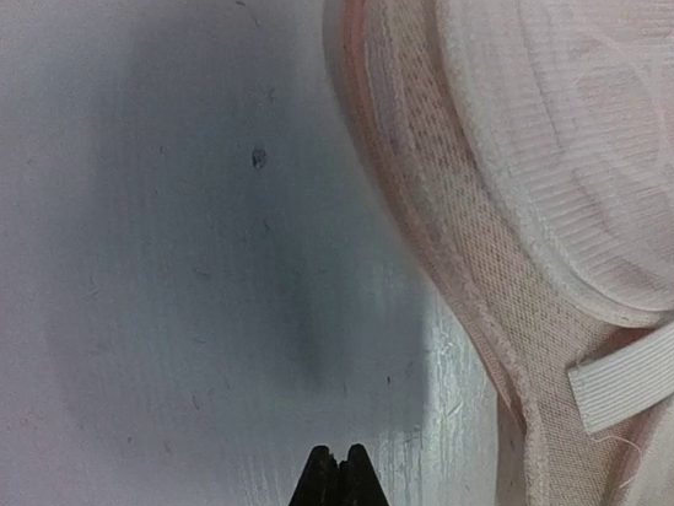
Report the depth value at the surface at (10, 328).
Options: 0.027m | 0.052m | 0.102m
0.102m
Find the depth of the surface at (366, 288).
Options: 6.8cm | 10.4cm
10.4cm
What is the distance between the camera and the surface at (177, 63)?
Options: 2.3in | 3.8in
3.8in
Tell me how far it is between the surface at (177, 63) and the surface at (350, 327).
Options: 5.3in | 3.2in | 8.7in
3.2in
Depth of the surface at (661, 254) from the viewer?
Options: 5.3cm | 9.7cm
9.7cm
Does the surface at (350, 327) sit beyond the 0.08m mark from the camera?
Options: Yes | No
Yes
